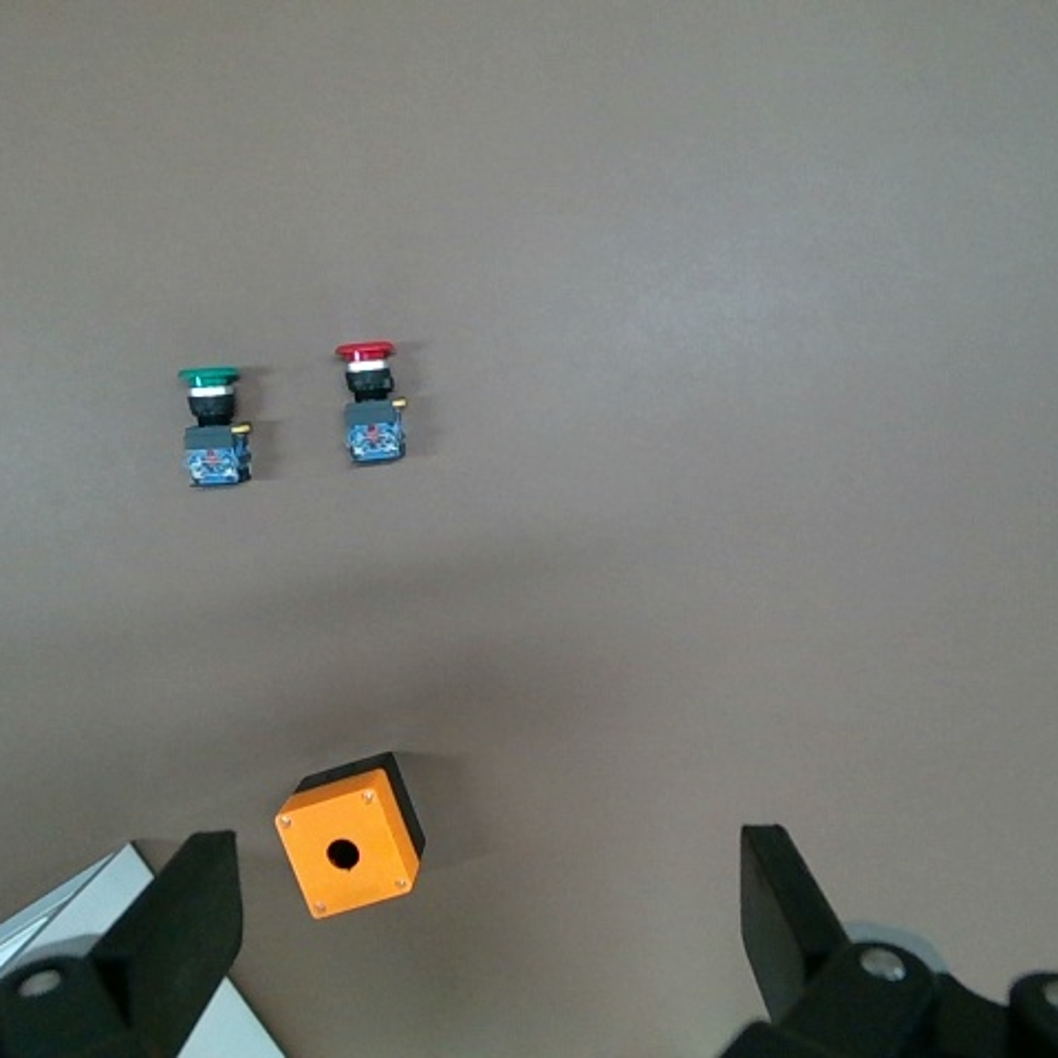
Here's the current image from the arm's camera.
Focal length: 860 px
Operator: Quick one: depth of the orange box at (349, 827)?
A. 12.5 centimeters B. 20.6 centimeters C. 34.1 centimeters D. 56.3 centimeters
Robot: D
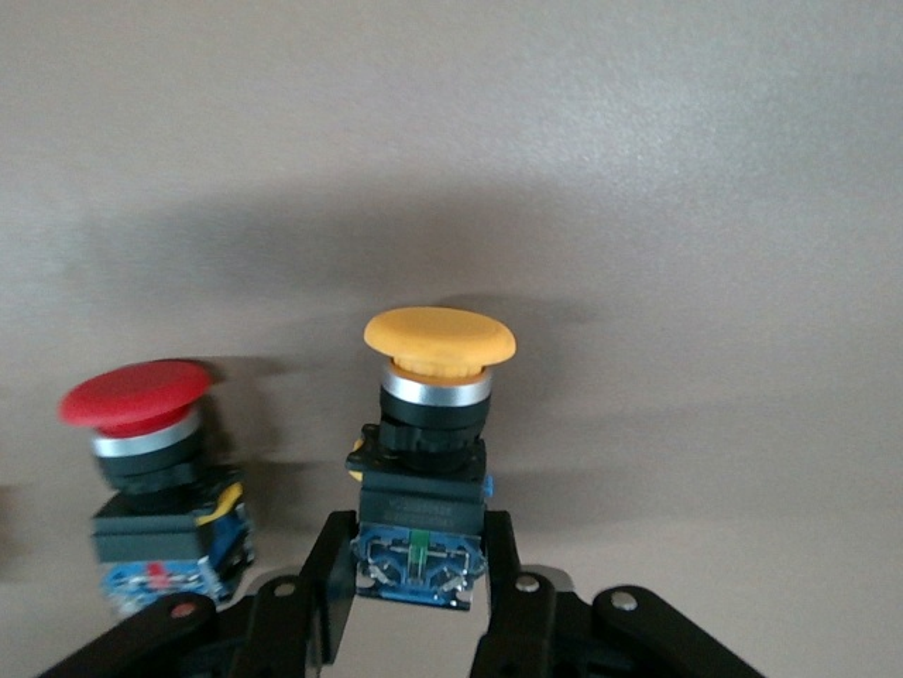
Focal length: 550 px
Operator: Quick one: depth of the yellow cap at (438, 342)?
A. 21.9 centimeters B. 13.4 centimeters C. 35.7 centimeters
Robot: B
